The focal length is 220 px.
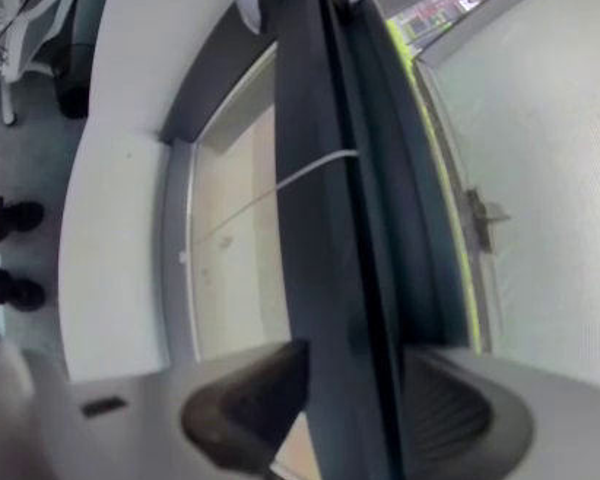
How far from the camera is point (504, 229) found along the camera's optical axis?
0.26m

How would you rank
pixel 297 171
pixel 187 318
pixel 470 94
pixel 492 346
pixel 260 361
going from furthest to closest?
pixel 187 318 → pixel 470 94 → pixel 492 346 → pixel 297 171 → pixel 260 361

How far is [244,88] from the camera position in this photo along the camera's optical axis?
0.50 metres

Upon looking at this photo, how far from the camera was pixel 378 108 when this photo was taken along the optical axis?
0.12 m

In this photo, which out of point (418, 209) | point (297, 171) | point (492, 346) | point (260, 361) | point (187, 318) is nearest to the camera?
point (260, 361)

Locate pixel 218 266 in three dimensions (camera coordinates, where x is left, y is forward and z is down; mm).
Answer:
(271, 726, 86)

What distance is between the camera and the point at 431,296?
0.10m

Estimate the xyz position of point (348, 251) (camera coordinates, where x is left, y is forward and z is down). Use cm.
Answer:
(-2.6, 11.9, 0.7)

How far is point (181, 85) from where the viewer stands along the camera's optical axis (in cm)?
50.3

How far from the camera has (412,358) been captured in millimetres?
87

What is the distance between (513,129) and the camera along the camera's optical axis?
0.761 ft

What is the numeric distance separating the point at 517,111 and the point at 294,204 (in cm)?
40.9

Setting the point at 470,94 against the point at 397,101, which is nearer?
the point at 397,101

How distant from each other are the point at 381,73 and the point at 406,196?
8.9cm

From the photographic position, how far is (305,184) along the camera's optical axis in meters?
0.15

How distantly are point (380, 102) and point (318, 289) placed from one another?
126 millimetres

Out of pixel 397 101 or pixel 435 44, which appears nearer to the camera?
pixel 397 101

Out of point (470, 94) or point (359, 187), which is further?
point (470, 94)

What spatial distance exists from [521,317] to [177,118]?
961mm

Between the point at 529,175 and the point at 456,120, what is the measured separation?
188 mm

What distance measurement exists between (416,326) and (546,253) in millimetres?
315

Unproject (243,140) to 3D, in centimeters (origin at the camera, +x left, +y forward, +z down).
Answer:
(20.6, 73.6, -34.1)

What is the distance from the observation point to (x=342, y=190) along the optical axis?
0.12 m
